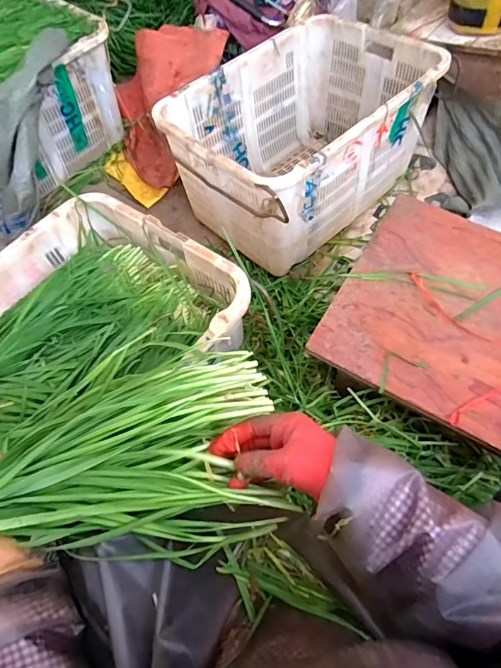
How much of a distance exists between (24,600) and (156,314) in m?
0.453

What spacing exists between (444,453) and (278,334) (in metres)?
0.437

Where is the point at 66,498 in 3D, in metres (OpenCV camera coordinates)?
(-0.162, 0.145, 0.365)

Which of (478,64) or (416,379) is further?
(478,64)

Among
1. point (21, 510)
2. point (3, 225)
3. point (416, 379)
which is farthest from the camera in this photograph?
point (3, 225)

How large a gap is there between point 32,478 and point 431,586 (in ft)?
1.139

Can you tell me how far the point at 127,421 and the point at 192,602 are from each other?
19.0 cm

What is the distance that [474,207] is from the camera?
121.6 centimetres

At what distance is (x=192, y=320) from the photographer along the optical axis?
2.387ft

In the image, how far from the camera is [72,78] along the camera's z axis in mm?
1229

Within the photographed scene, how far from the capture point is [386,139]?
1.096 metres

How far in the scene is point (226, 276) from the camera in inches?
28.84

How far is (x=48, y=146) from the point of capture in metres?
1.288

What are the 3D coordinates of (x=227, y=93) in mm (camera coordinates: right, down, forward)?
(-66, -694, 1199)

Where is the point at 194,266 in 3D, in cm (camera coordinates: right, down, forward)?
(-10.8, -13.2, 80.8)

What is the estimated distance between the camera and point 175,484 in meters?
0.381

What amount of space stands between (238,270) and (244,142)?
2.688 ft

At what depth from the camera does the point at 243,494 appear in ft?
1.271

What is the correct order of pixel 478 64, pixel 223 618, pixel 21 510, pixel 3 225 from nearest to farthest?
pixel 21 510, pixel 223 618, pixel 3 225, pixel 478 64

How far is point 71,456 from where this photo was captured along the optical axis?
38.4 cm

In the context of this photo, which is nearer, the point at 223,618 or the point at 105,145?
the point at 223,618

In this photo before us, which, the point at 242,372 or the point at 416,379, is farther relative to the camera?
the point at 416,379

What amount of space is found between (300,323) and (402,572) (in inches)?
27.72
